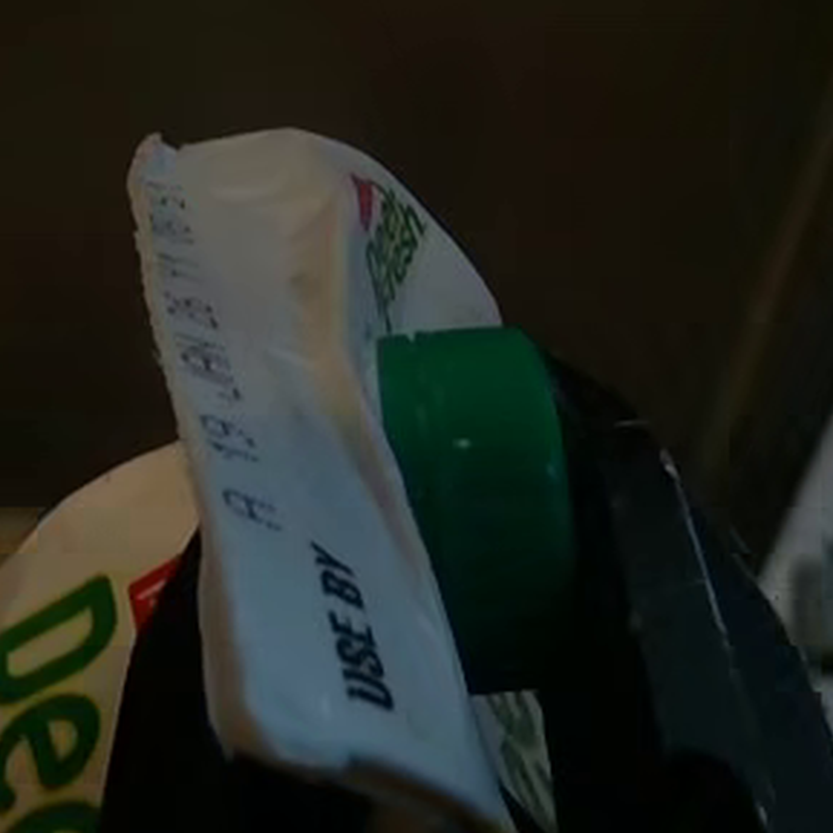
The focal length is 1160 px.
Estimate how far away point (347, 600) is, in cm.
6.4
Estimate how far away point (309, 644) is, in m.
0.06
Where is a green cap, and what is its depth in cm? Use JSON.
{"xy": [465, 393], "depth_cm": 8.0}
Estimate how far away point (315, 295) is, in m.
0.09
